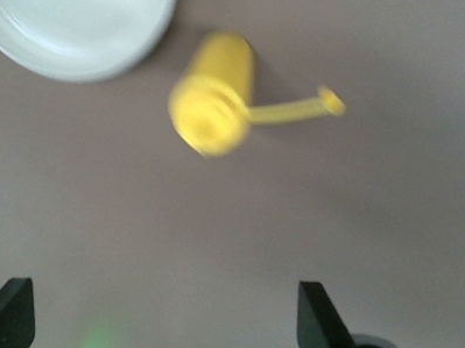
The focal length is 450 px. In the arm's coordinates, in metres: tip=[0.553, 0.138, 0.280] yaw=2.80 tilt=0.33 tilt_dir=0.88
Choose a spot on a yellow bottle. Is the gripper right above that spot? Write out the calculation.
Yellow bottle: pixel (216, 92)
Spot straight below the gripper: (205, 135)
Gap right in the picture ≈ 0.005 m
Gap up in the picture ≈ 0.024 m
Picture right, in the arm's axes = (cos(yaw), sin(yaw)) = (cos(2.80), sin(2.80)) = (-0.942, 0.335)
Picture up, in the arm's axes = (-sin(yaw), cos(yaw)) = (-0.335, -0.942)
Move = gap right × picture right + gap up × picture up = 0.005 × (-0.942, 0.335) + 0.024 × (-0.335, -0.942) = (-0.013, -0.021) m
Goal = tip + move = (0.553, 0.138) + (-0.013, -0.021) = (0.540, 0.117) m
Length of the move = √((-0.013)² + (-0.021)²) = 0.025 m
Lined up (within 0.02 m)? 0.025 ≥ 0.02, so no
